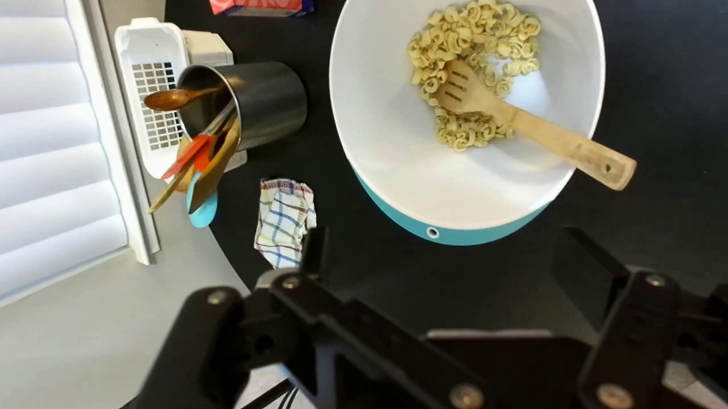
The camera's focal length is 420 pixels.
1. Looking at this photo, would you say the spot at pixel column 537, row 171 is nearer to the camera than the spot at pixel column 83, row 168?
Yes
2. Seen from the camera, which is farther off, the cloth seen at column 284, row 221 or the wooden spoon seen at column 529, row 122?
The cloth
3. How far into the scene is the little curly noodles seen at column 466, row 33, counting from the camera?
0.500 m
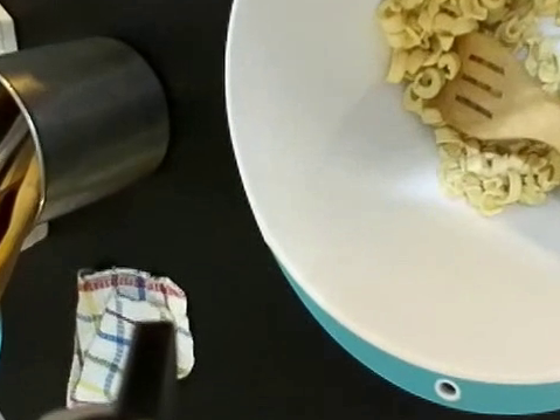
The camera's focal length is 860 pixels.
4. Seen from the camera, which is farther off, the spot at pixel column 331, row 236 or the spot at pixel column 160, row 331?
The spot at pixel column 331, row 236
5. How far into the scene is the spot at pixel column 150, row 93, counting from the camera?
0.718 m
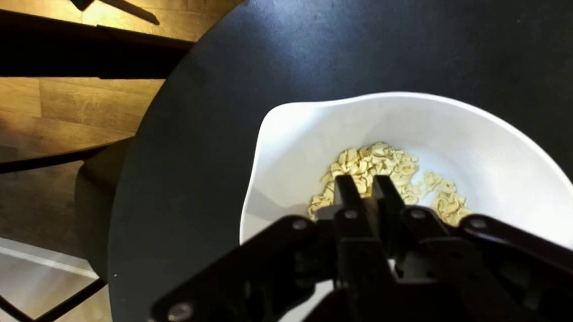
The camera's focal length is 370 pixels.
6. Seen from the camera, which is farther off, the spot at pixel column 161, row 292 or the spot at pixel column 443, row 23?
The spot at pixel column 161, row 292
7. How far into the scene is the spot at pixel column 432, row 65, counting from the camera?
0.417 m
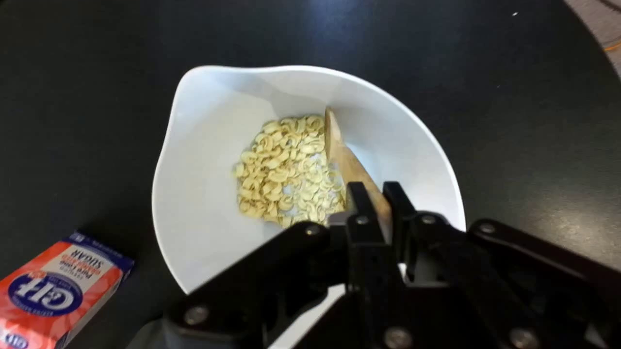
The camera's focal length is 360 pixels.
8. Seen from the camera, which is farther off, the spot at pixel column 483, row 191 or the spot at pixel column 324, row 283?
The spot at pixel column 483, row 191
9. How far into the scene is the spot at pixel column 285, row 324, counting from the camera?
0.110 m
